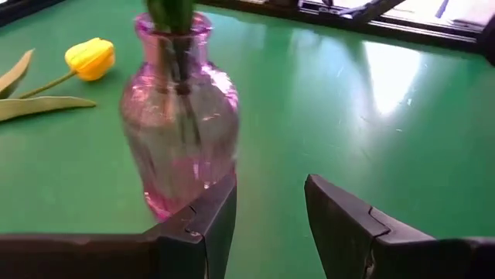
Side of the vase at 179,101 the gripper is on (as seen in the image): right
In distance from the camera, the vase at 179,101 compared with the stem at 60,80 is closer.
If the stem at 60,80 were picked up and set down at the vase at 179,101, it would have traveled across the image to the right.
